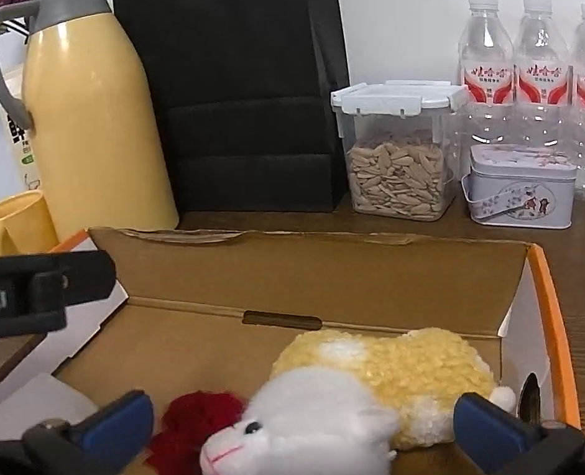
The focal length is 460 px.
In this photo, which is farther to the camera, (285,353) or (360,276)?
(360,276)

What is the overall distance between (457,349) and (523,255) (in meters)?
0.086

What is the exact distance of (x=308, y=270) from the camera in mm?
298

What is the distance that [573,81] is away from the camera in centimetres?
41.2

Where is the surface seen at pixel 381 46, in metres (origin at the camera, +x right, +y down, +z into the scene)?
(0.104, -0.230, 0.514)

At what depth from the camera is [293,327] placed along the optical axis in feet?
1.024

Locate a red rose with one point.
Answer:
[196,419]

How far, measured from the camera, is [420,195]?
1.430 feet

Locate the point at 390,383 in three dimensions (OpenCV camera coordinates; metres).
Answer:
(0.040, 0.059, 0.180)

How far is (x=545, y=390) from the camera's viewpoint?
0.520 feet

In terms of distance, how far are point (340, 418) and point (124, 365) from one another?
0.724 ft

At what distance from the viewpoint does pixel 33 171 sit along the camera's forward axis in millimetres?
539

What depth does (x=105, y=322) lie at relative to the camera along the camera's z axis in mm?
348

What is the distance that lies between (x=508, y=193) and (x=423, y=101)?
0.118m

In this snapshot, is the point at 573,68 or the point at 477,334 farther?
the point at 573,68

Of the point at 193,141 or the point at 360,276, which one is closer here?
the point at 360,276

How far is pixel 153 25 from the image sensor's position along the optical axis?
1.589ft

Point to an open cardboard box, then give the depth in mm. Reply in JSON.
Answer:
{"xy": [550, 298], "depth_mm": 187}

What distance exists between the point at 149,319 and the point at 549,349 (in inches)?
11.10
